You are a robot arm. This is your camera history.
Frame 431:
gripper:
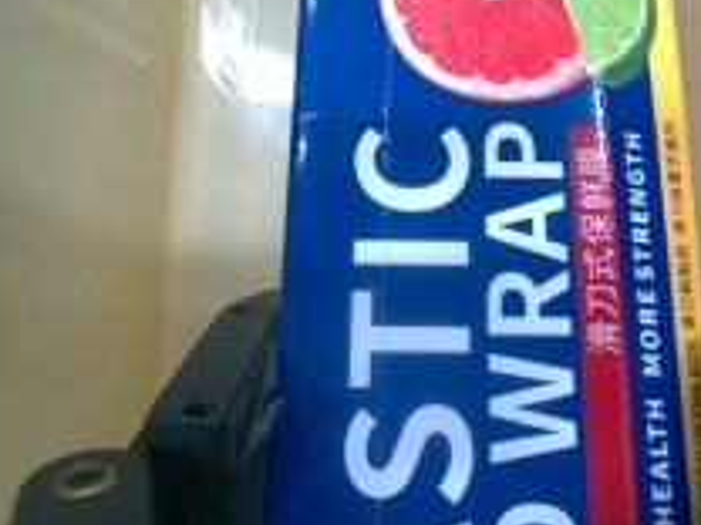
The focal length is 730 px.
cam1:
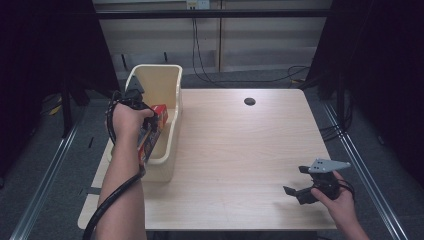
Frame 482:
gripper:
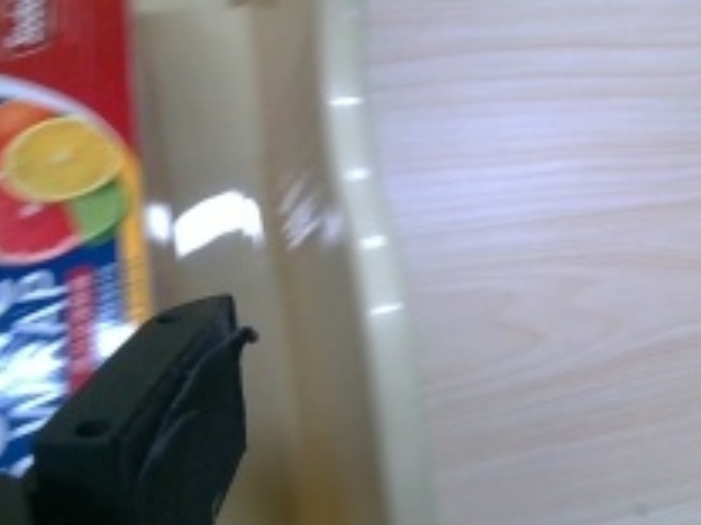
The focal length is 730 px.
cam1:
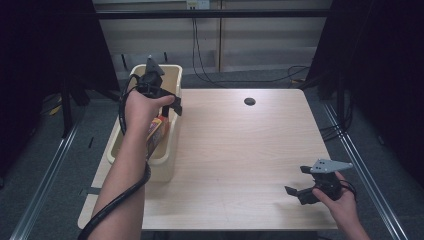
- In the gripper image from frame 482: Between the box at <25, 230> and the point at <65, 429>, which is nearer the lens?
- That's the point at <65, 429>.
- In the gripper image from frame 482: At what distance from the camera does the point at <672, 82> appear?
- That's 345 mm.
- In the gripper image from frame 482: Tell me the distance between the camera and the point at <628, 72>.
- Estimated at 341 mm.
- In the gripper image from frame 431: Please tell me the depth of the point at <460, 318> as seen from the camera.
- Roughly 86 mm.
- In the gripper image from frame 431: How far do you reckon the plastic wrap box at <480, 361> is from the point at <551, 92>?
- Around 36 mm, point to point.
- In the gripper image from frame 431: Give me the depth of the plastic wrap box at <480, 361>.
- Close to 84 mm.
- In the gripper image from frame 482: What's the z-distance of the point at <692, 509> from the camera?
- About 325 mm from the camera.
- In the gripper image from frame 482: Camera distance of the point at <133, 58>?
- 215 mm from the camera.
